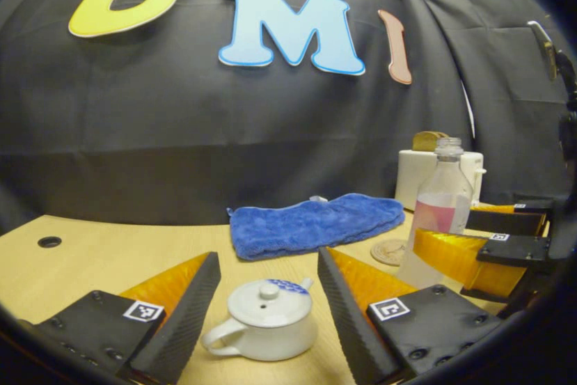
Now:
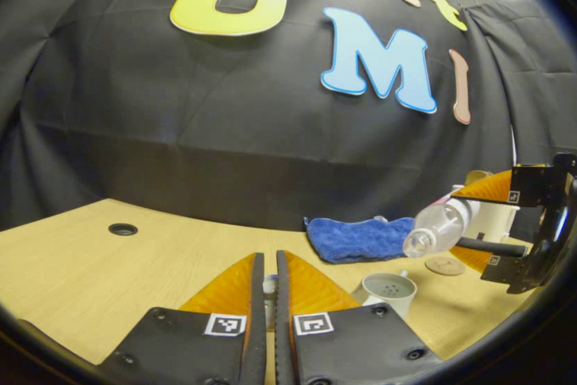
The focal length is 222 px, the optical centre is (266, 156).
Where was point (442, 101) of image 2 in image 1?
[372, 61]
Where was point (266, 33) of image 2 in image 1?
[160, 20]
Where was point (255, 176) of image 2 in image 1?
[162, 171]
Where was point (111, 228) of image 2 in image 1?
[40, 242]
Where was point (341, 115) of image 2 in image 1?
[247, 91]
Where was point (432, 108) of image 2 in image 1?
[359, 70]
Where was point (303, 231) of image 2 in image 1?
[227, 224]
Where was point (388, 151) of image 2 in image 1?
[311, 123]
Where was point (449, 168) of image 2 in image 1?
[394, 132]
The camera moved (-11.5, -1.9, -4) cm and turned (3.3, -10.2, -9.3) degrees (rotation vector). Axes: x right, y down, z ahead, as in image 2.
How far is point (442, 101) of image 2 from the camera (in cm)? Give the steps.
Match in image 1: (372, 61)
Lens distortion: too large to triangulate
Estimated depth ≈ 52.0 cm
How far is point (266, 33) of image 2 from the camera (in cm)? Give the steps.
Match in image 1: (160, 20)
Lens distortion: too large to triangulate
Estimated depth ≈ 47.1 cm
